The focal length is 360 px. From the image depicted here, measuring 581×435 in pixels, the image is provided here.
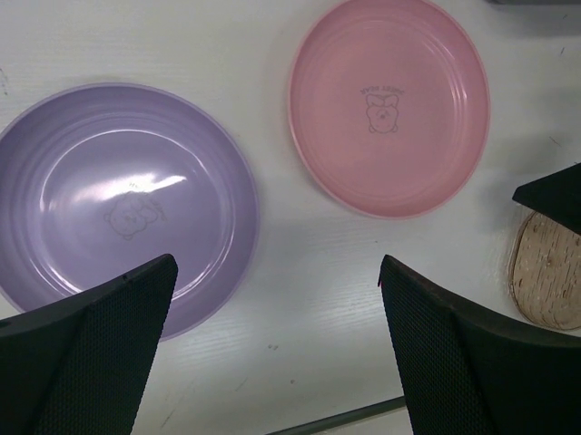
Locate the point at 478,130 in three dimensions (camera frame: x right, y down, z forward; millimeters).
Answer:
(190, -92, 357)

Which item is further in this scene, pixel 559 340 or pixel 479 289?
pixel 479 289

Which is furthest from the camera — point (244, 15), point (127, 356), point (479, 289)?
point (479, 289)

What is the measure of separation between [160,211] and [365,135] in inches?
7.69

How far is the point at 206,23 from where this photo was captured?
0.291 meters

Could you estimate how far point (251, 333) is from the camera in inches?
12.62

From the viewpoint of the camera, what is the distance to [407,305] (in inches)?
4.40

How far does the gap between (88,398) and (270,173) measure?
9.68 inches

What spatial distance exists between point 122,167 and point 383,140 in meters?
0.231

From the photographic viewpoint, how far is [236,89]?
0.301 meters

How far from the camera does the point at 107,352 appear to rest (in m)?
0.093

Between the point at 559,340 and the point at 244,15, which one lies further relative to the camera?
the point at 244,15

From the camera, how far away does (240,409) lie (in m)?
0.323

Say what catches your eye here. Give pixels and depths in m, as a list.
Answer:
- pink plate [390, 103]: 0.337 m
- lavender plate [119, 199]: 0.284 m

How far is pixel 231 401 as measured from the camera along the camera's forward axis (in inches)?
12.63

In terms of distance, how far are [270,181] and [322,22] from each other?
14.3 centimetres

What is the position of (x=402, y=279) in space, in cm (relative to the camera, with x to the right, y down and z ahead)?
(3.7, 1.9, 11.6)

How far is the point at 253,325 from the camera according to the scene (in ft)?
1.051
